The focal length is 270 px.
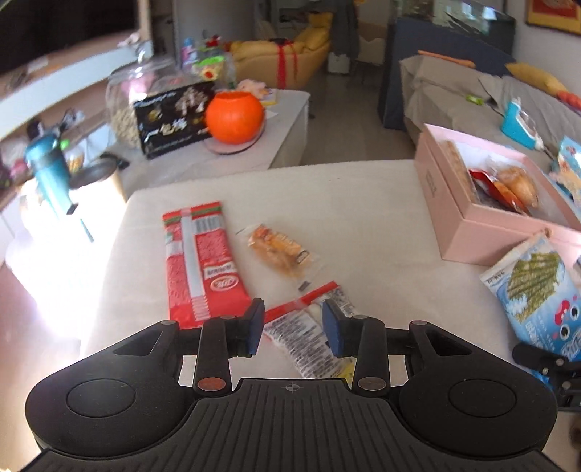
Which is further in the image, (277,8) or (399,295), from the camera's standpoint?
(277,8)

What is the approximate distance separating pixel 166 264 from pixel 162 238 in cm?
3.7

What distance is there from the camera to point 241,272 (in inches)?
8.68

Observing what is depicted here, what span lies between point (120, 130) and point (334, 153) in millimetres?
1173

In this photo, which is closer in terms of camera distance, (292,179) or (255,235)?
(255,235)

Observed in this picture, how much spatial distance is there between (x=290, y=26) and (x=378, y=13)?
5.575ft

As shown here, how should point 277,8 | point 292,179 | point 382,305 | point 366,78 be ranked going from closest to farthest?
point 382,305 → point 292,179 → point 366,78 → point 277,8

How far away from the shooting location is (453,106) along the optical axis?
1.035 meters

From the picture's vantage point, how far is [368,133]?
1.773 m

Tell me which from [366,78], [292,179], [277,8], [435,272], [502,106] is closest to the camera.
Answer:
[435,272]

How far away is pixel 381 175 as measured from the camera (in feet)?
1.100

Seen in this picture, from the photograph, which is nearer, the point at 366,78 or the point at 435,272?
the point at 435,272

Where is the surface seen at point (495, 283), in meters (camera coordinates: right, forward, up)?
(0.167, 0.174, -0.036)

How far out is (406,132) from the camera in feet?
6.009

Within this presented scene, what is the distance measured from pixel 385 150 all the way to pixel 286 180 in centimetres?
148.4

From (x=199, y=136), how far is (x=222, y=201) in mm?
492

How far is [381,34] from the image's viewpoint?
6.963ft

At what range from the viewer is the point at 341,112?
2.096m

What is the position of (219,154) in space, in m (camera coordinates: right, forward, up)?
(-0.175, 0.625, 0.206)

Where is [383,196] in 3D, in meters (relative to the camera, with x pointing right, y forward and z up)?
(0.107, 0.301, 0.049)

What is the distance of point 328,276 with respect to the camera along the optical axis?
21.9 centimetres

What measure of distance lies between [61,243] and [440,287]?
0.615 metres

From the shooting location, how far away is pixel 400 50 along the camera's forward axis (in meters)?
1.424
